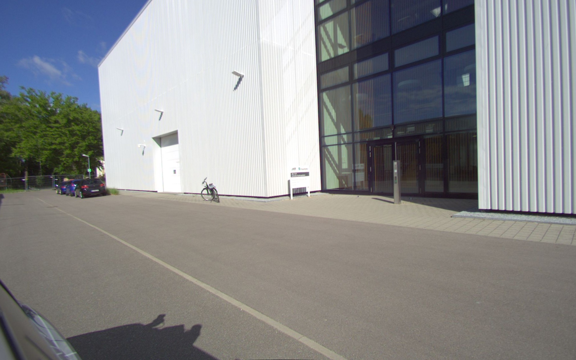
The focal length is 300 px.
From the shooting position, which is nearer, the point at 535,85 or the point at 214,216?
the point at 535,85

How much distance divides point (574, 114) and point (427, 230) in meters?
3.90

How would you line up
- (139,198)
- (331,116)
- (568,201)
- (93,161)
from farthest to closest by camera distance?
(93,161) > (139,198) > (331,116) > (568,201)

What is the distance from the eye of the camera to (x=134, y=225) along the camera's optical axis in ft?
30.3

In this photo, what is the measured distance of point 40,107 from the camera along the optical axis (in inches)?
1854

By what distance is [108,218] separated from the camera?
11172 millimetres

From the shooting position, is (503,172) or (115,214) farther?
(115,214)

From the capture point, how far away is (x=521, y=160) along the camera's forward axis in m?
6.92

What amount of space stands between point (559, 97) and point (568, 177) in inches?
65.9

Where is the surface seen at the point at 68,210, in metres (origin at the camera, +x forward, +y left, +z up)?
(15.34, 11.01, -1.58)

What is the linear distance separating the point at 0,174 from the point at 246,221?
63435mm

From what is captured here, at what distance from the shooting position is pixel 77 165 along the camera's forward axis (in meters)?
49.9

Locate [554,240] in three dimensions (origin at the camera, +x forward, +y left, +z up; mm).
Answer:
(5002, -4527, -999)

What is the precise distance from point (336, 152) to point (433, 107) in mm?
6228

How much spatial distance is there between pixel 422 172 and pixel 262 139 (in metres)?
7.05

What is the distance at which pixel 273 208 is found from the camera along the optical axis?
11.0 metres

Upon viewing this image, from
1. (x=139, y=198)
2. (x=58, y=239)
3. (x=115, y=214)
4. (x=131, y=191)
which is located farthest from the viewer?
(x=131, y=191)

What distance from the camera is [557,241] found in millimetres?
4969

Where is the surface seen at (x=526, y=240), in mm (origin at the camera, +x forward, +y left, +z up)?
(5113, -4149, -1025)

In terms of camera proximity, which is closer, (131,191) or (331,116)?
(331,116)

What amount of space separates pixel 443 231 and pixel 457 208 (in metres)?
3.23

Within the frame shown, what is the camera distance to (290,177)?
45.1ft

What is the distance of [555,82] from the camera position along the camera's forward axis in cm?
645
